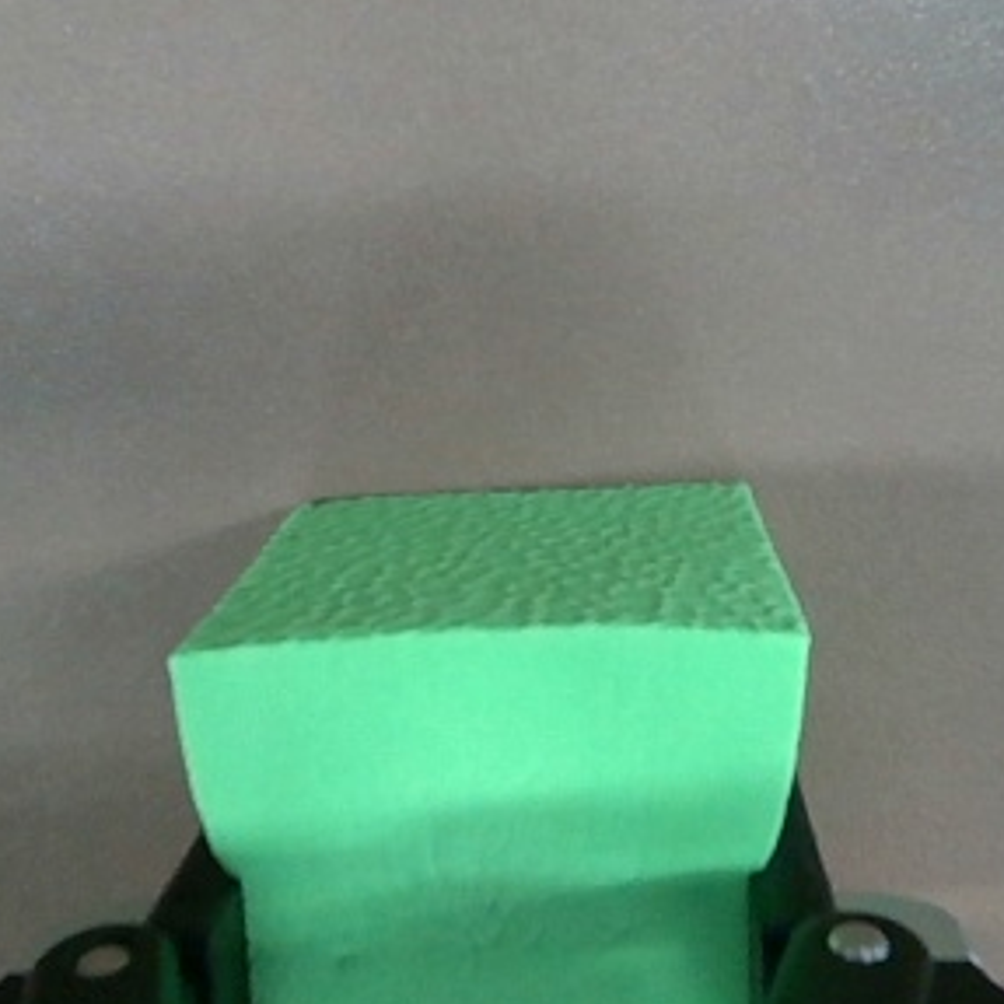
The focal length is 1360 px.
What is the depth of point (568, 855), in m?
0.125
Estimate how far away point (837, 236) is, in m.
0.178
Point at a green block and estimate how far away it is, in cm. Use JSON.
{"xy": [491, 725], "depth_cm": 12.3}
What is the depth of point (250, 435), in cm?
18.2
